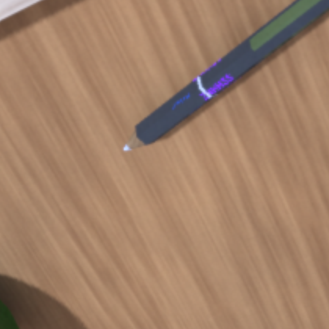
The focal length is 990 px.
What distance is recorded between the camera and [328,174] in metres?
0.28

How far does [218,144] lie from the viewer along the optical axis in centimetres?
28.8

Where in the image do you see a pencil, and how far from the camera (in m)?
(261, 44), 0.253 m

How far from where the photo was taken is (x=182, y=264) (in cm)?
32.4

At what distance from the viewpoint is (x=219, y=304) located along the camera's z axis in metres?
0.33
